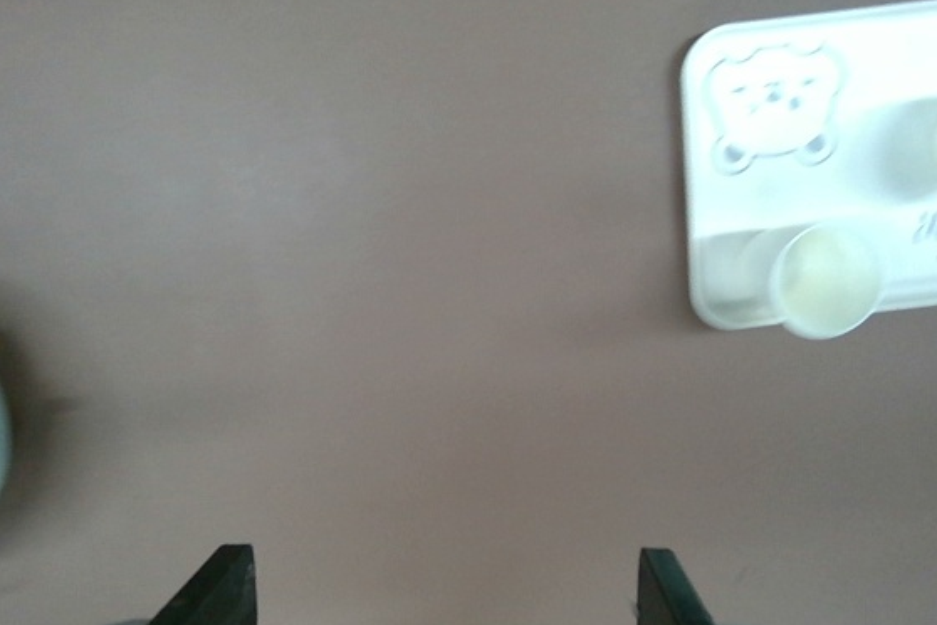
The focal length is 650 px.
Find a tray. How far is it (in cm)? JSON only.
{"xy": [885, 29], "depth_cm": 46.7}
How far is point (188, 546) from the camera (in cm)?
55.6
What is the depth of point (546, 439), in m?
0.54
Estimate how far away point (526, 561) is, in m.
0.56
